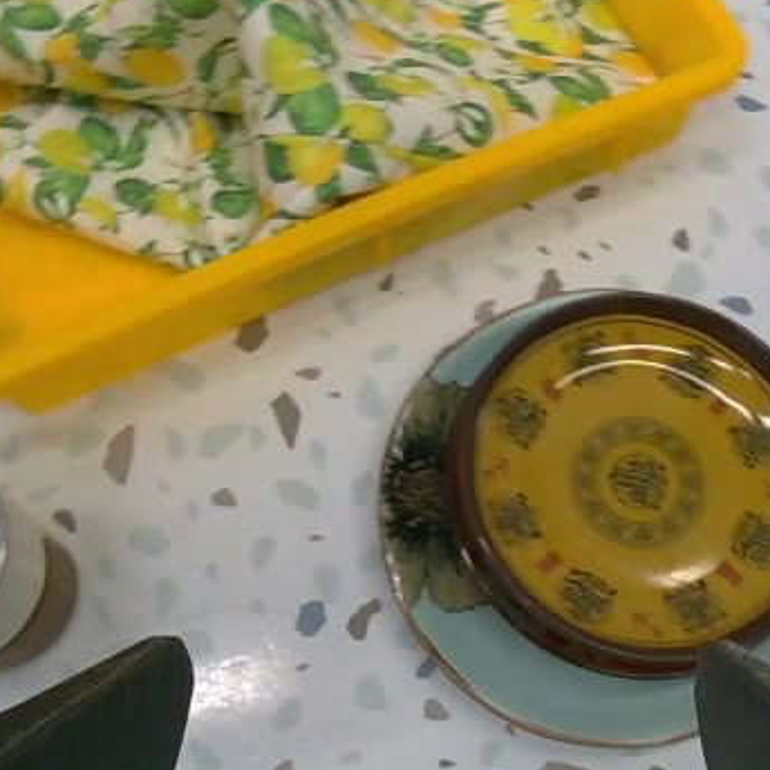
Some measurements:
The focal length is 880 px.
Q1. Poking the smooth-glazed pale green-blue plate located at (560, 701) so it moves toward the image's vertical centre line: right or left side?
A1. right

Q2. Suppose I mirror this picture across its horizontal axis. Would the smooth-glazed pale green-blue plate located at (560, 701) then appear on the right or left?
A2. right

